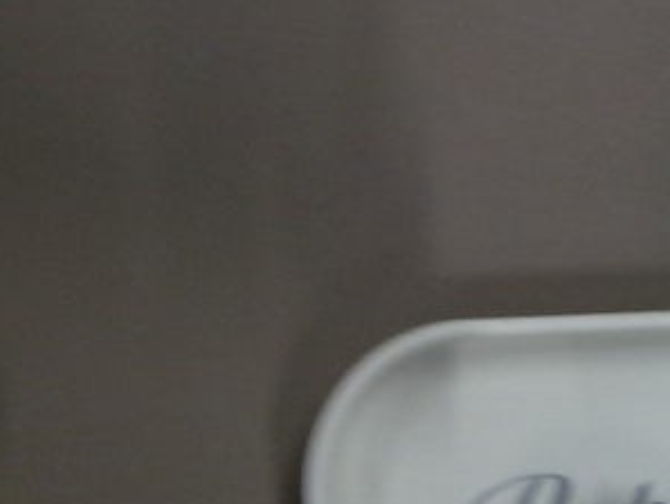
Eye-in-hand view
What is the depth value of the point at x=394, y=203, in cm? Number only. 23.9
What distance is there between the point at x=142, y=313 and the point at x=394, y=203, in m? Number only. 0.062
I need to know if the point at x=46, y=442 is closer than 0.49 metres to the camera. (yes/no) Yes
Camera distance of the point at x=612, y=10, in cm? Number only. 23.5
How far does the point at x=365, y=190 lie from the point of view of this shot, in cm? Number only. 23.8
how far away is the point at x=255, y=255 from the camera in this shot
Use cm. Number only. 23.9
